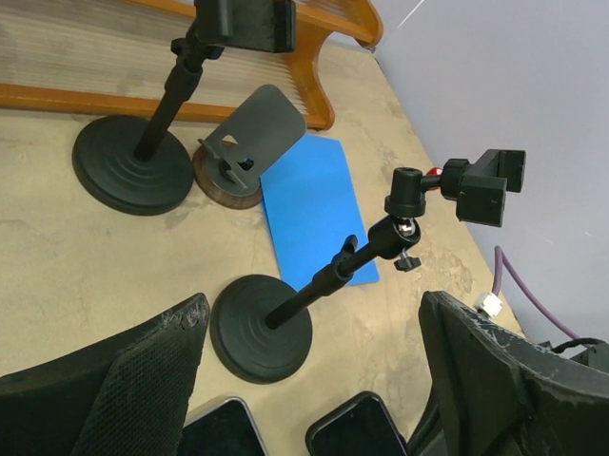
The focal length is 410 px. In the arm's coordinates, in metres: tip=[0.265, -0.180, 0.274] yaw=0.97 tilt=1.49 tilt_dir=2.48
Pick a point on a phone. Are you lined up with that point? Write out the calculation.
Phone: pixel (221, 432)
Spot straight below the gripper: (130, 424)
Error right in the picture ≈ 0.070 m
Error up in the picture ≈ 0.001 m
Picture right, in the arm's axes = (cos(yaw), sin(yaw)) = (cos(0.97), sin(0.97)) = (0.565, 0.825)
Picture up, in the arm's axes = (-sin(yaw), cos(yaw)) = (-0.825, 0.565)
Move = error right * picture right + error up * picture up = 0.070 * (0.565, 0.825) + 0.001 * (-0.825, 0.565) = (0.039, 0.058) m
Target = tip + move = (0.265, -0.180) + (0.039, 0.058) = (0.304, -0.122) m
Distance to move = sqrt(0.039^2 + 0.058^2) = 0.070 m
Lined up (within 0.02 m)? 0.070 >= 0.02, so no
